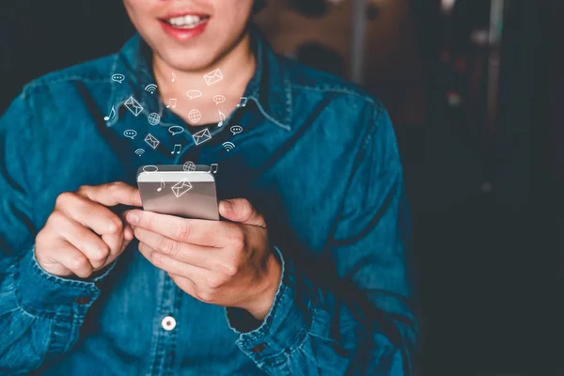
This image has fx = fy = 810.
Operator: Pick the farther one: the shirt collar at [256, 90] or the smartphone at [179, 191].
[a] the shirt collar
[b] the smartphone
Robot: a
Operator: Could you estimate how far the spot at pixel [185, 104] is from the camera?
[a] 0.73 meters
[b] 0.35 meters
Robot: a
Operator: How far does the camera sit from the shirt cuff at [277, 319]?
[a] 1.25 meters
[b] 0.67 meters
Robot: b
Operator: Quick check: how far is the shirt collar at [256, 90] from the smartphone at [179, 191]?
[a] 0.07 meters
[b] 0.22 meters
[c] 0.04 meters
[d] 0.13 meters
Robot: b
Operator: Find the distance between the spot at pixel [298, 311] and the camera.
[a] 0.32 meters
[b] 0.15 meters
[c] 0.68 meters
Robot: c
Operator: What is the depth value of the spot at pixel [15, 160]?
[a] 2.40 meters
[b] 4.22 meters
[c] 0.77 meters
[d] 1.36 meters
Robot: c
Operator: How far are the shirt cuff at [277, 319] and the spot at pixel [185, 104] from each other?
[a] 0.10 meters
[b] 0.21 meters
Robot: b
